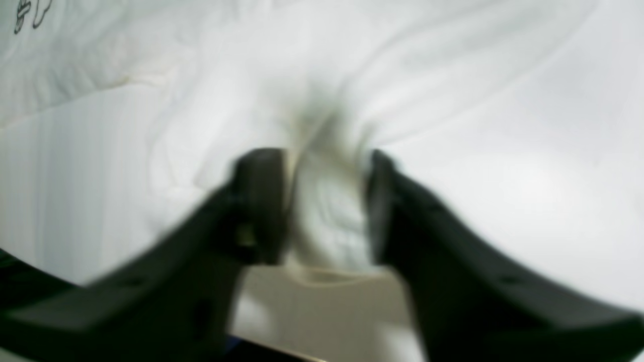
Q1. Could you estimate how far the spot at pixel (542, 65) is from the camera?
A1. 120 millimeters

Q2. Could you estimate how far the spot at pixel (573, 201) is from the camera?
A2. 114 millimeters

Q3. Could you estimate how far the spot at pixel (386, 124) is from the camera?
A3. 139 millimeters

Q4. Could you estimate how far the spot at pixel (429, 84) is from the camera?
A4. 135 millimeters

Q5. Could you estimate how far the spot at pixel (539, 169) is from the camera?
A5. 118 millimeters

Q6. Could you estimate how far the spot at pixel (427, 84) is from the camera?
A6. 135 millimeters

